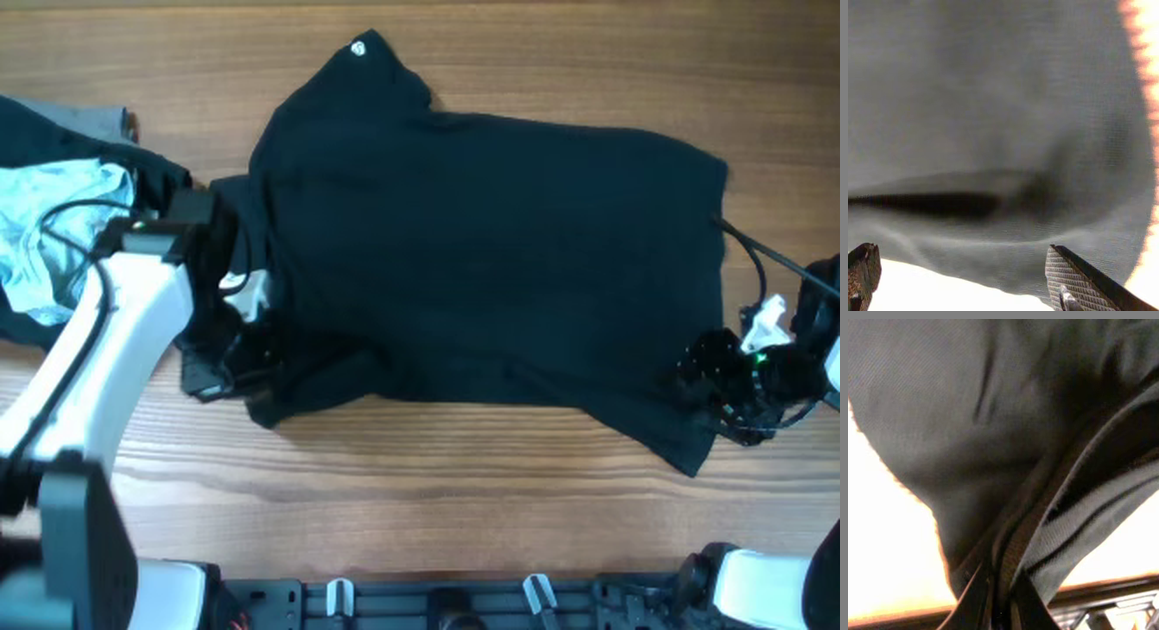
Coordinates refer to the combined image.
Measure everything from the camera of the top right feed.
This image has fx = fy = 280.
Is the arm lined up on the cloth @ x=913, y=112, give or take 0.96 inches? No
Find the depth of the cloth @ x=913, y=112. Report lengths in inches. 4.4
